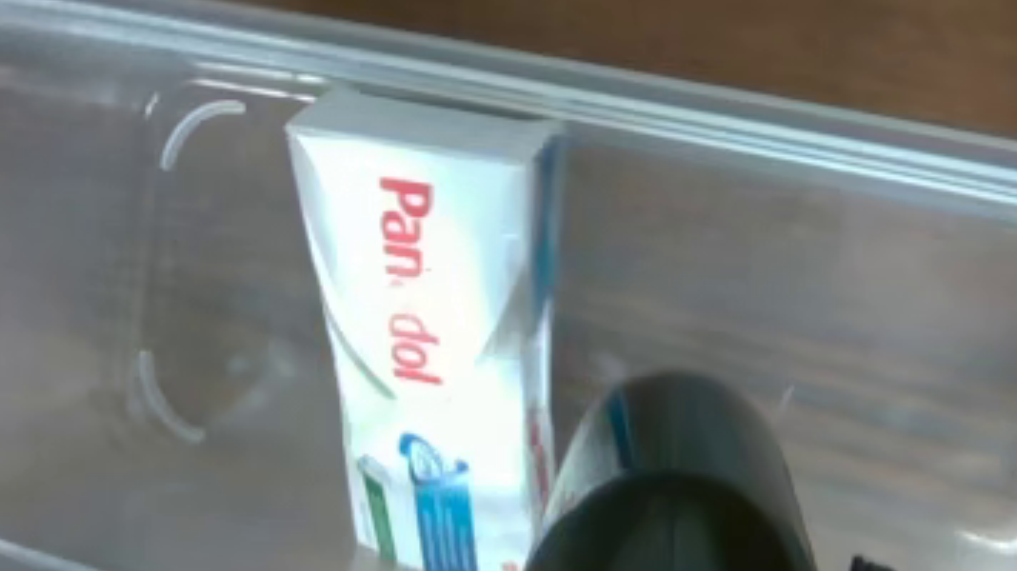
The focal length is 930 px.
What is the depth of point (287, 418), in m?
0.272
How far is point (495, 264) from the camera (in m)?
0.183
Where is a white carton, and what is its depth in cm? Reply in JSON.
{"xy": [427, 178], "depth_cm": 17.6}
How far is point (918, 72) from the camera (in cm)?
23.3
